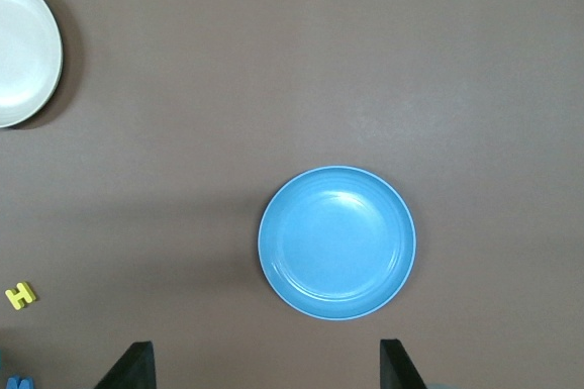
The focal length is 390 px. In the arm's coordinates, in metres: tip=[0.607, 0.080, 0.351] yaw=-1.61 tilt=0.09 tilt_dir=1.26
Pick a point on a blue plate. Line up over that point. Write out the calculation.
Blue plate: at (337, 231)
Spot straight below the gripper: (306, 225)
Gap right in the picture: about 0.041 m
Gap up in the picture: about -0.009 m
Picture right, in the arm's axes = (cos(yaw), sin(yaw)) = (cos(-1.61), sin(-1.61)) = (-0.039, -0.999)
Picture up, in the arm's axes = (-sin(yaw), cos(yaw)) = (0.999, -0.039)
Move = gap right * picture right + gap up * picture up = 0.041 * (-0.039, -0.999) + (-0.009) * (0.999, -0.039) = (-0.011, -0.041) m
Goal = tip + move = (0.607, 0.080) + (-0.011, -0.041) = (0.596, 0.039) m
Length of the move = sqrt((-0.011)^2 + (-0.041)^2) = 0.042 m
Lined up before moving (within 0.02 m)? 0.042 >= 0.02, so no
